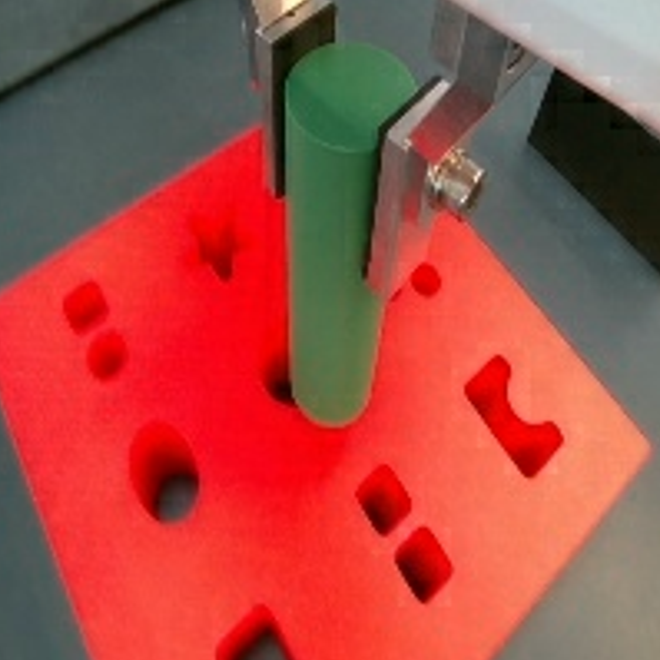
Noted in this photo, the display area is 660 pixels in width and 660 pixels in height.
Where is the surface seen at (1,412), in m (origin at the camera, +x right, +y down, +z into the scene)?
(-0.177, 0.034, 0.272)

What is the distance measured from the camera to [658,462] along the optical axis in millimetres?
287

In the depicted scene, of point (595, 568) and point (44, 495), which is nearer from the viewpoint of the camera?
point (44, 495)

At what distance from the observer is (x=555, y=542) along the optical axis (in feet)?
0.710

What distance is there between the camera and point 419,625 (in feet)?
0.657

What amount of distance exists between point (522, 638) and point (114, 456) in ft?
0.646

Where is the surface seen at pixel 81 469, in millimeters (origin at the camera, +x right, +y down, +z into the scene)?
(-105, 44, 214)

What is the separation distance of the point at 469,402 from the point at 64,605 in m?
0.200

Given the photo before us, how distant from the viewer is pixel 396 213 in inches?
4.62

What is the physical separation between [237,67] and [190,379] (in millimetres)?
227

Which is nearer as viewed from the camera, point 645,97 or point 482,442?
point 645,97

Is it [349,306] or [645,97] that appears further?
[349,306]

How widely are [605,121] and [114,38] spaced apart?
1.161ft

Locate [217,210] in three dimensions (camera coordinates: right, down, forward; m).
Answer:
(-0.060, -0.047, 0.272)

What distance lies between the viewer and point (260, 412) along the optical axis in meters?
0.230

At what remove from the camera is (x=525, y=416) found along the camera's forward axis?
0.778 ft

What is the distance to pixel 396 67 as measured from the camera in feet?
0.417

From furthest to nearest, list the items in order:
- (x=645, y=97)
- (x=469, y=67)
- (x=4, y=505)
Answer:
1. (x=4, y=505)
2. (x=469, y=67)
3. (x=645, y=97)

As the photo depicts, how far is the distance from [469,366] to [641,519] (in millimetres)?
117

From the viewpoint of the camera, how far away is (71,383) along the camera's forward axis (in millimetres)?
229

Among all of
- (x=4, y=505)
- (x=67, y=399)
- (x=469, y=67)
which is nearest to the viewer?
(x=469, y=67)

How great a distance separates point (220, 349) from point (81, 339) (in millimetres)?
65

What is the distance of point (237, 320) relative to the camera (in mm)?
247
